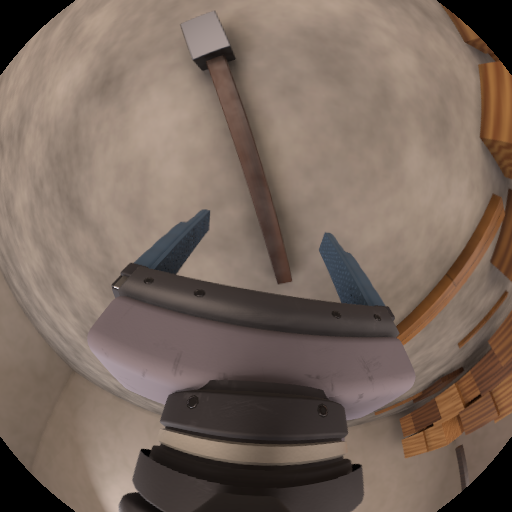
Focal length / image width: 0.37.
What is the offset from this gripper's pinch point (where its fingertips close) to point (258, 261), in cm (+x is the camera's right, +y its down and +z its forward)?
(-0.7, 4.0, 16.8)

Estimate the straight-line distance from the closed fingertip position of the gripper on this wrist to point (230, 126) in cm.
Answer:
16.9

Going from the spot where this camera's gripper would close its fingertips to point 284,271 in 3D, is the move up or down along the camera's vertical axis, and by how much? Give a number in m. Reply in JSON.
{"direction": "down", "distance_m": 0.057}

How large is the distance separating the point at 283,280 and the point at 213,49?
417mm

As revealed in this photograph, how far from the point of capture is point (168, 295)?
6.8 cm

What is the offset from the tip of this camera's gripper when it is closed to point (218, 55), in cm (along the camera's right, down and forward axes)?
(-6.8, -27.2, -4.3)

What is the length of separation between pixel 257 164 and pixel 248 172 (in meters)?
0.018

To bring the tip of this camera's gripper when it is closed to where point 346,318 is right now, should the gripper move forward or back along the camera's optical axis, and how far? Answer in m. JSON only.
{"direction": "back", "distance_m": 0.133}

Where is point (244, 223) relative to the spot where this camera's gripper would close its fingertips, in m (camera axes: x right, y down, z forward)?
(-0.033, -0.030, 0.130)

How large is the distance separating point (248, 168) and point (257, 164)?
0.015 meters

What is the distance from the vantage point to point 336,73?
0.186 meters

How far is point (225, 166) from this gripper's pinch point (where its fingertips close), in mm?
158

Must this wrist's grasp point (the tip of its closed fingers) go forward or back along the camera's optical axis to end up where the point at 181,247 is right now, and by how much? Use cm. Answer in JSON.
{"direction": "back", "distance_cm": 7.3}

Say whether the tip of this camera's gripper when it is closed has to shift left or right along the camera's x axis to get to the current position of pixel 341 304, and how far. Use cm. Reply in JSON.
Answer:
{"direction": "right", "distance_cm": 2.8}

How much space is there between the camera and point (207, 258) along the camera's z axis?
0.378 metres

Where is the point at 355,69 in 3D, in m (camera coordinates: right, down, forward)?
(0.170, -0.319, 0.175)

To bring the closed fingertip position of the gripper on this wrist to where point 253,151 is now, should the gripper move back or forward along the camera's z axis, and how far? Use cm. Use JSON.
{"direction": "forward", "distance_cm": 4.1}

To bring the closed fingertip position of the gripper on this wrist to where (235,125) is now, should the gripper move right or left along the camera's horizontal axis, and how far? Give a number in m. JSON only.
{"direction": "left", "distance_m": 0.042}

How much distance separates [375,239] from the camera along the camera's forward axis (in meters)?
0.331

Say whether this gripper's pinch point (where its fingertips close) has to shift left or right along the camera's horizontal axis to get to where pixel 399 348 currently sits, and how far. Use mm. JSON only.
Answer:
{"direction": "right", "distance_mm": 49}
